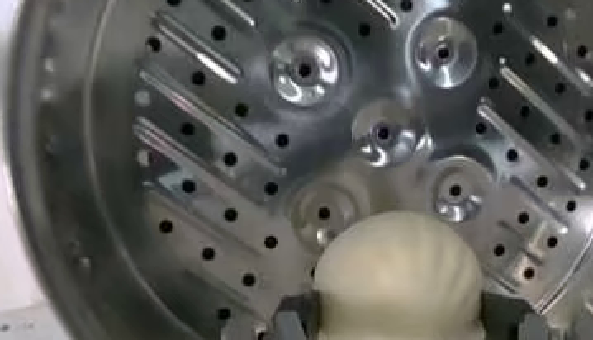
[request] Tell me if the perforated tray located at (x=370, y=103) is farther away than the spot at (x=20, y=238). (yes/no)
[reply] yes
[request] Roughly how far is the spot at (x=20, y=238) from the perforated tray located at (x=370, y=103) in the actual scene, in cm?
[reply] Roughly 16 centimeters.
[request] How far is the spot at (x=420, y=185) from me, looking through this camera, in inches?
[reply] 11 inches.
